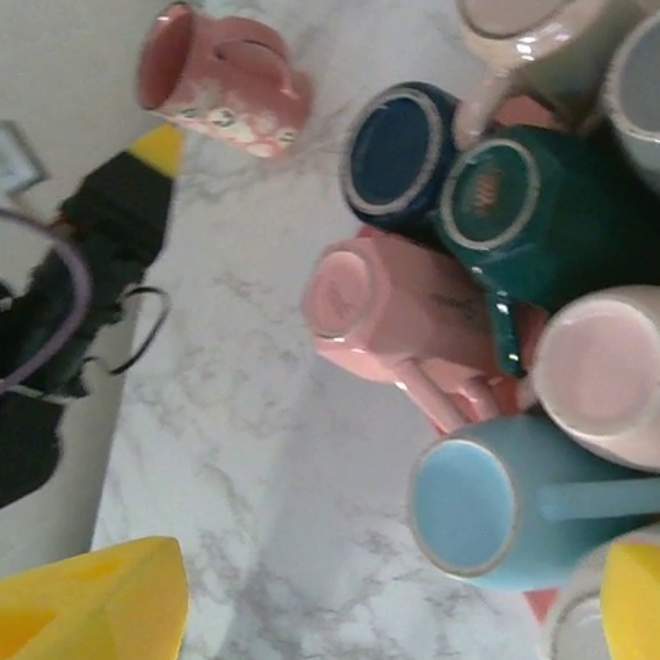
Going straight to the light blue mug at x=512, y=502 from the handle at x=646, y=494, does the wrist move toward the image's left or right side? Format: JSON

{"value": "left"}

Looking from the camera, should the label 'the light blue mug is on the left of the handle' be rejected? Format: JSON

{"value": "no"}

